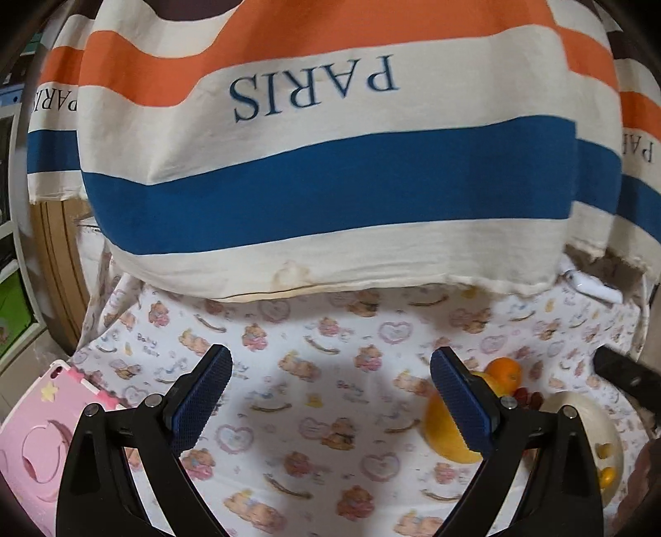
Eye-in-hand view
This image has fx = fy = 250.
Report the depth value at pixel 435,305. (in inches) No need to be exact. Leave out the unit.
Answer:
10
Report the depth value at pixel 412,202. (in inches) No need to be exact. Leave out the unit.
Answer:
6
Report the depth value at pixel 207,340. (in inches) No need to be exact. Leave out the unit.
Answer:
11
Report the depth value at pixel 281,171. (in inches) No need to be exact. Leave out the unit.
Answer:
7
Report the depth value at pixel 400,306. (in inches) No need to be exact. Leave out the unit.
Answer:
10
